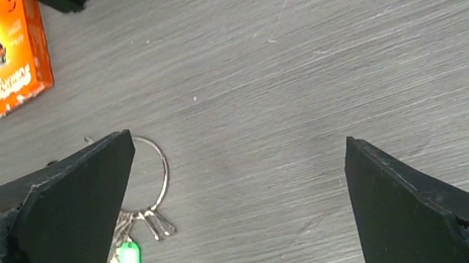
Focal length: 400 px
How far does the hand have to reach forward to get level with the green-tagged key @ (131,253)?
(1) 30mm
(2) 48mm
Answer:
(2)
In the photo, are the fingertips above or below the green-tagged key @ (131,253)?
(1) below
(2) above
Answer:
(2)
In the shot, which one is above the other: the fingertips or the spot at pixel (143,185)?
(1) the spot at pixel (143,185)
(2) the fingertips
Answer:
(2)
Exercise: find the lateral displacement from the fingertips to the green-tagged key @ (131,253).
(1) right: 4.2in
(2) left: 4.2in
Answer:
(2)
